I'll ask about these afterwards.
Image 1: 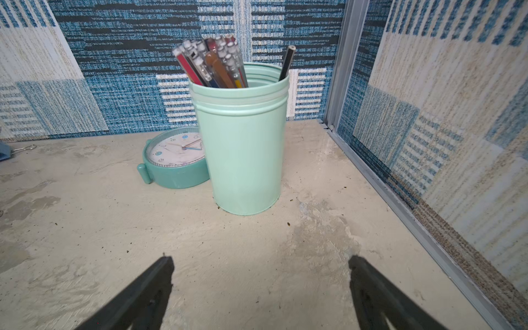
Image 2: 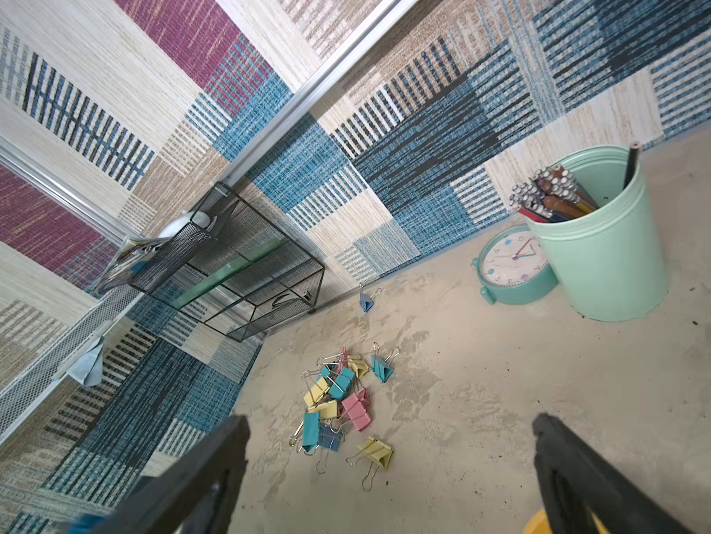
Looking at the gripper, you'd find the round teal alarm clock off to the right in this shot.
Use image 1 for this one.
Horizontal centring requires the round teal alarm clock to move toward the right.
